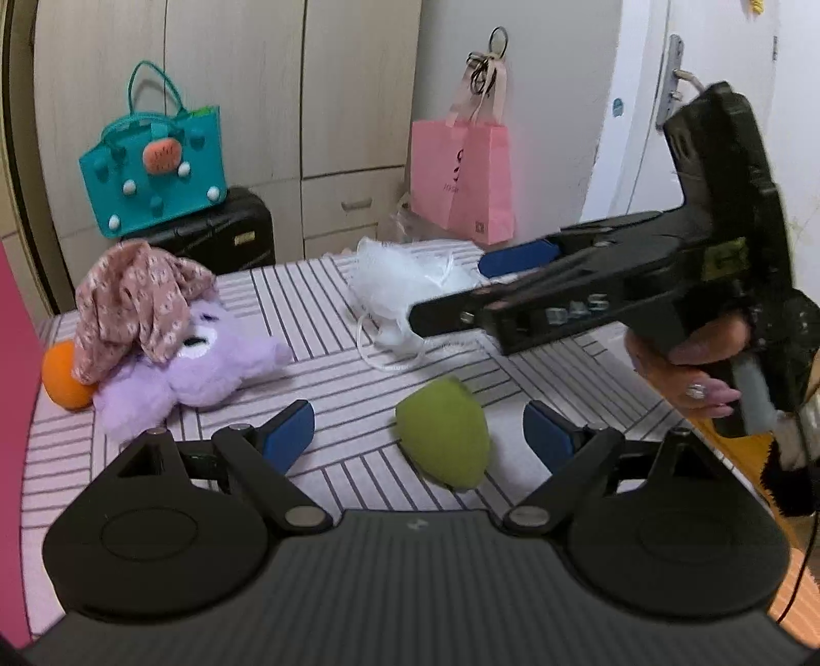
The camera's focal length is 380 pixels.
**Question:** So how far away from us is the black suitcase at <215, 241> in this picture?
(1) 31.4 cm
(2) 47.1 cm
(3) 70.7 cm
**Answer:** (3)

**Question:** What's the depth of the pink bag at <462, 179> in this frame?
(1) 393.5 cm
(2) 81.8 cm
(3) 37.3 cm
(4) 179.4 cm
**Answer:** (2)

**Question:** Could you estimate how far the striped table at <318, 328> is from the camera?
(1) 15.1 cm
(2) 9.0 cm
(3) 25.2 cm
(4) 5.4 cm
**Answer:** (3)

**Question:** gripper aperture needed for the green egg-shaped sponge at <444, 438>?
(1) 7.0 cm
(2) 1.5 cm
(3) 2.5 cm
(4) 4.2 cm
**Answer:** (4)

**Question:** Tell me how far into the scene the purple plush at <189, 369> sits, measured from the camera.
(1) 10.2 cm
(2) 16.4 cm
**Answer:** (2)

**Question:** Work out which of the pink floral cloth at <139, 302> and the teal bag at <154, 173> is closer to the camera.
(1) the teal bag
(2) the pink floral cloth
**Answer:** (2)

